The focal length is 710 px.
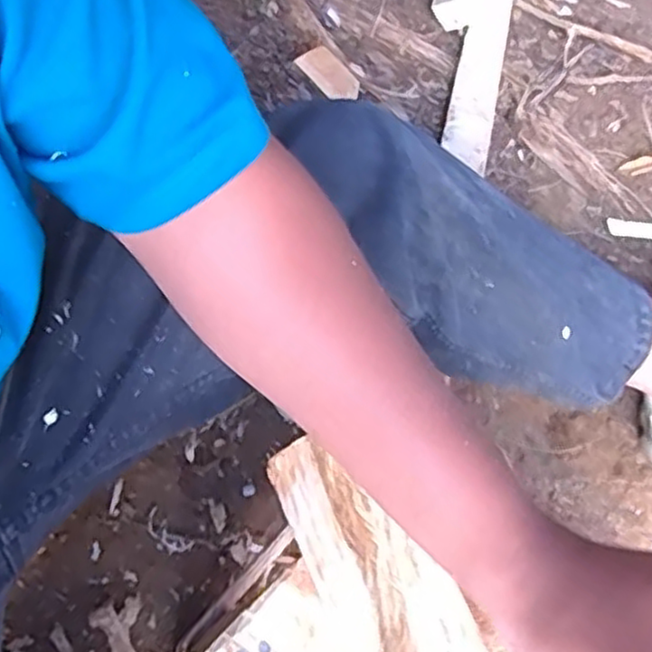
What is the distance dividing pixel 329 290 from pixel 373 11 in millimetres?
700

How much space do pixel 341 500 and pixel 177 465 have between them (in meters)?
0.29

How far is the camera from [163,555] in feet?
1.95

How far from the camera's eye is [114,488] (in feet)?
1.98

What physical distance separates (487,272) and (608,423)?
0.27 meters

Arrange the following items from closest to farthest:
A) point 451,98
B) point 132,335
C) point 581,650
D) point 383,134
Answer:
point 581,650 → point 132,335 → point 383,134 → point 451,98

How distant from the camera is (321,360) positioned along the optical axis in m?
0.30

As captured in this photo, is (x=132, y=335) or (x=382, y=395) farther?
(x=132, y=335)

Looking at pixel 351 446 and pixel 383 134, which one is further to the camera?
pixel 383 134

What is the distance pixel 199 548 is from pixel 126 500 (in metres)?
0.07

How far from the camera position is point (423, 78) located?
853mm

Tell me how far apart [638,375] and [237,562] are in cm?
39.5

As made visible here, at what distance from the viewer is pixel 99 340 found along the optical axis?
44.1cm

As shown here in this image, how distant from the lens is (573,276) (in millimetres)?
614

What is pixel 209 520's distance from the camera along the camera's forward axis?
0.61 meters

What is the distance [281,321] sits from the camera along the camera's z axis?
30.4 centimetres

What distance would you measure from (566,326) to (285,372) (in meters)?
0.38

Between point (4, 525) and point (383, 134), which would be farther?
point (383, 134)

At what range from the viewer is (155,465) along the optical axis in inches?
24.54

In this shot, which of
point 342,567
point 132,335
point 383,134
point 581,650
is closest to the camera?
point 581,650

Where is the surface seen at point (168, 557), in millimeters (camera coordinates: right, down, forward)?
(-129, 185, 594)

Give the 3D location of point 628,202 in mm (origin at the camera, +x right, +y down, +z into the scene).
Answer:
(353, -147, 841)

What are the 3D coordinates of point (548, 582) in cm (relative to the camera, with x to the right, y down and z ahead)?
(8.0, 9.2, 27.6)
